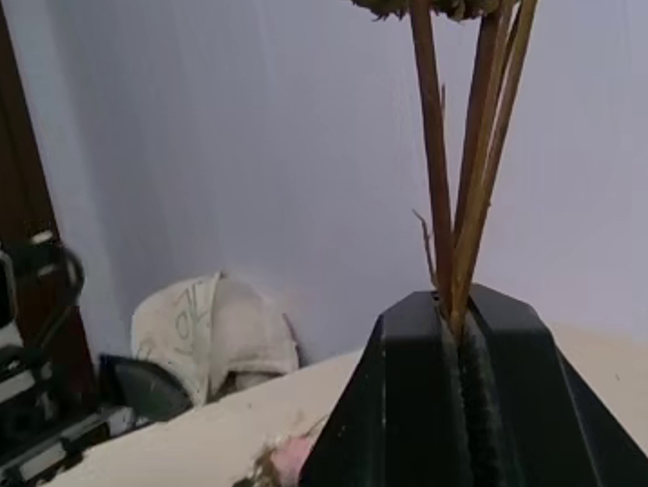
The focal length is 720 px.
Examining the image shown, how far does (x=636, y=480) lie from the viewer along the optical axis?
0.199ft

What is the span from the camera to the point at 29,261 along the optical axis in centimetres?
34.2

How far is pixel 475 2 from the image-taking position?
0.318 ft

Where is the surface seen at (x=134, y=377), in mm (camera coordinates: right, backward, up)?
(-92, -356, -66)

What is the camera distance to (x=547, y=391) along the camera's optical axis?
2.67 inches

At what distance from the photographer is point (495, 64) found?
0.310ft

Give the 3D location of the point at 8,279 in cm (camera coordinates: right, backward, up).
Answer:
(-13.6, -32.2, -1.6)

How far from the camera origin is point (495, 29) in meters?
0.096

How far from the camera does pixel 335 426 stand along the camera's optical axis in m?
0.069

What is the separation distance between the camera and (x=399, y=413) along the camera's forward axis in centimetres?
6.6

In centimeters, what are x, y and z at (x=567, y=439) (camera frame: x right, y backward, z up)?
(2.2, -6.3, -1.8)

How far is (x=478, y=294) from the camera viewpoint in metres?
0.088
